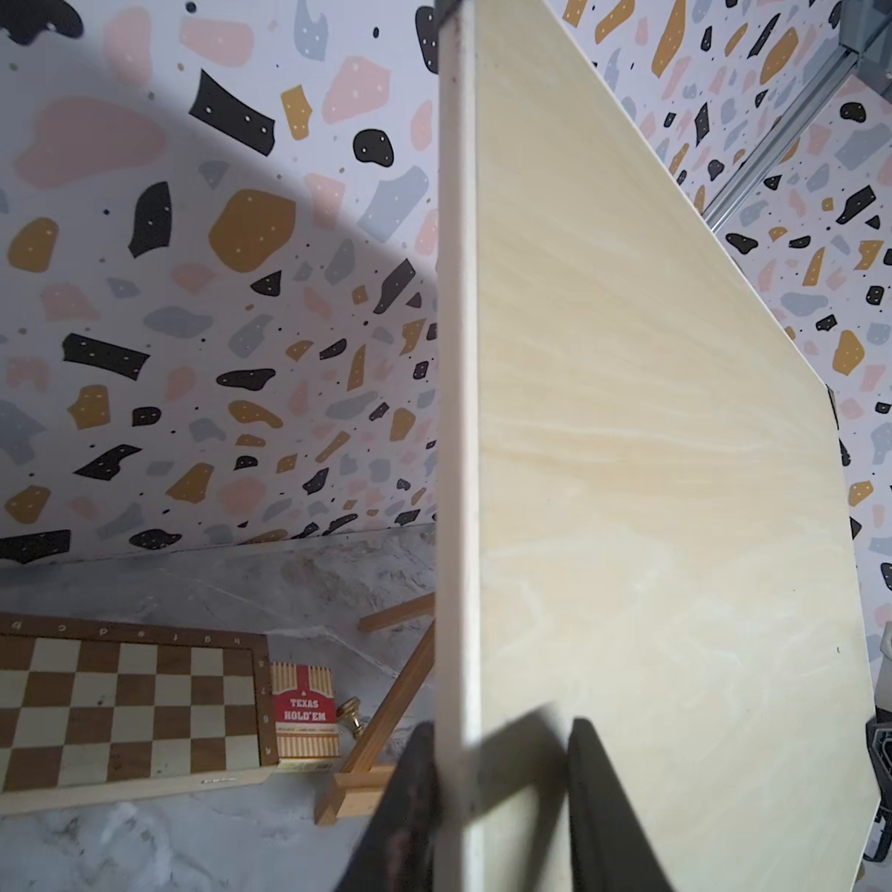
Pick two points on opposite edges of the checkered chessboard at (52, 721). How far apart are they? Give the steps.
Physical span ≈ 12.5 cm
Endpoints: (39, 616), (63, 805)
Apparent span = √((63 − 39)² + (805 − 616)²) = 191 px
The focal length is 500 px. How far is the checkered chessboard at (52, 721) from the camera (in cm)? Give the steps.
Distance = focal length × physical span / apparent span = 500 × 12.5 / 191 = 32.7 cm
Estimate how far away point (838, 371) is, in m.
0.764
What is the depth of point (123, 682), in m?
0.373
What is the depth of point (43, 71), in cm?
24.4
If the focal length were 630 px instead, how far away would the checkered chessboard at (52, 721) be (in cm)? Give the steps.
Distance = focal length × physical span / apparent span = 630 × 12.5 / 191 = 41.2 cm
